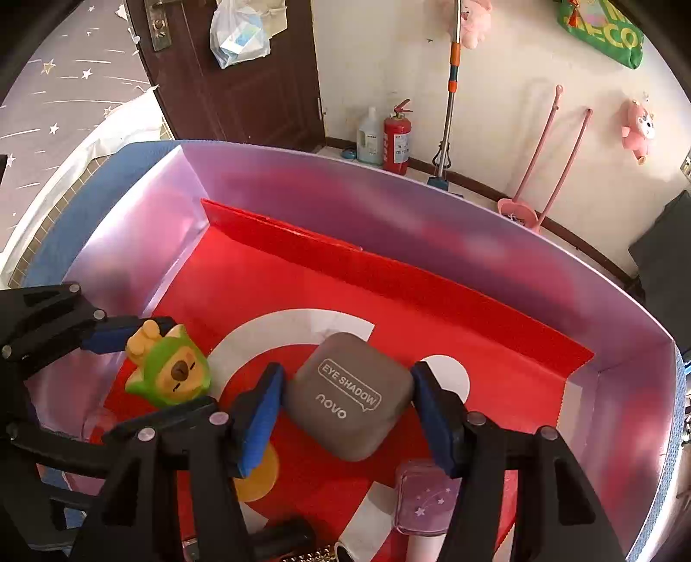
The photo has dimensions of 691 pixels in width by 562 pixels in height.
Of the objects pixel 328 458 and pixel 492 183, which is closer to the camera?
pixel 328 458

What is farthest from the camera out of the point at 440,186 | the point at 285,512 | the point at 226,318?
the point at 440,186

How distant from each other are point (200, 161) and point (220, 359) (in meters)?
0.119

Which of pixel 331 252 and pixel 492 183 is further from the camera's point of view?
pixel 492 183

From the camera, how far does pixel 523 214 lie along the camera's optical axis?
0.988 metres

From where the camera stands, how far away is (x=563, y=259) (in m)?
0.075

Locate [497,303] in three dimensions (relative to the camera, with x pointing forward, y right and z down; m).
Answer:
(0.105, 0.068, 0.002)

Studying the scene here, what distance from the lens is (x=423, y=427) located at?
89 millimetres

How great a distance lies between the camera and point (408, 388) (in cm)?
9.9

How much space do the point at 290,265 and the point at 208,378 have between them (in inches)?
3.02

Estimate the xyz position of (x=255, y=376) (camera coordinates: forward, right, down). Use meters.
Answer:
(0.125, -0.046, 0.039)

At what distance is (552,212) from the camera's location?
36.45 inches

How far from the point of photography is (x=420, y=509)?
0.265 ft

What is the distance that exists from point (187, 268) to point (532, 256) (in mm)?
195

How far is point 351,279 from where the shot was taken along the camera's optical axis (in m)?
0.138

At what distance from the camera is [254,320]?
0.454 feet

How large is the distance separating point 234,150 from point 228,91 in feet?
2.861
